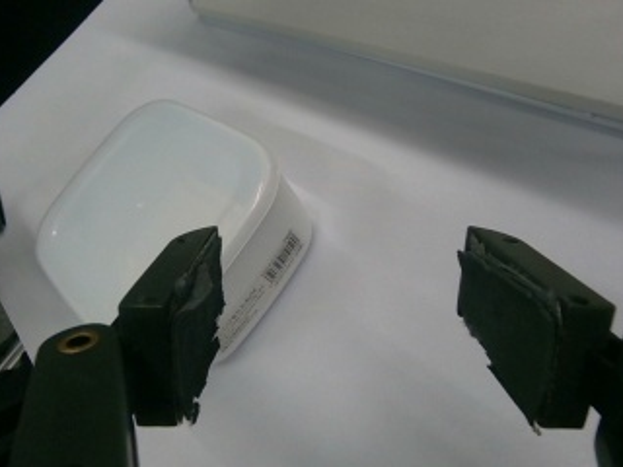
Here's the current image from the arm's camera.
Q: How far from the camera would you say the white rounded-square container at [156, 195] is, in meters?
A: 0.204
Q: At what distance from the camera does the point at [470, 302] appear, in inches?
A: 3.9
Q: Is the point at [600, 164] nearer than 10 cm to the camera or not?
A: no
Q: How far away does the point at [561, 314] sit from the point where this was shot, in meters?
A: 0.068
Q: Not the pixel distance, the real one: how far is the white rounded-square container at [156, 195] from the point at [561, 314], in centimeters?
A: 18.1
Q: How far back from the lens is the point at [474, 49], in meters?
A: 0.232
